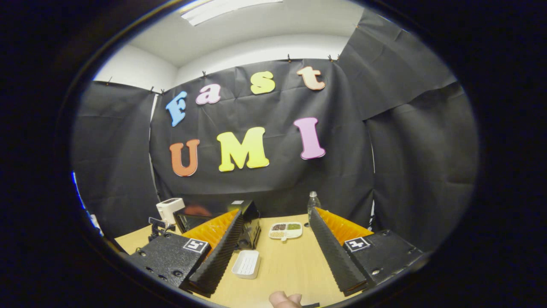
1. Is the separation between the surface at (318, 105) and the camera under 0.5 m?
No
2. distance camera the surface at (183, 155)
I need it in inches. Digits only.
35.8
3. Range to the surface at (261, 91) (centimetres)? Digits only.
94.3
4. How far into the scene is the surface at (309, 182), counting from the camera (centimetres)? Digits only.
87.0
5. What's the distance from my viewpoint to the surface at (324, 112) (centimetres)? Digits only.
86.8
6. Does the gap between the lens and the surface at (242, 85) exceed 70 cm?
Yes
